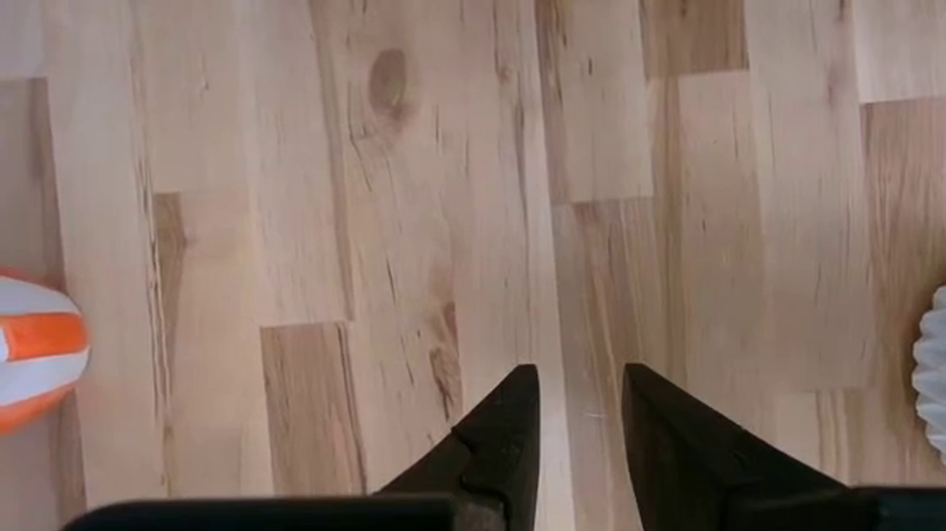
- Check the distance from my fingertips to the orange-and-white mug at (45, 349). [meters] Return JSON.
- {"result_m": 0.181}
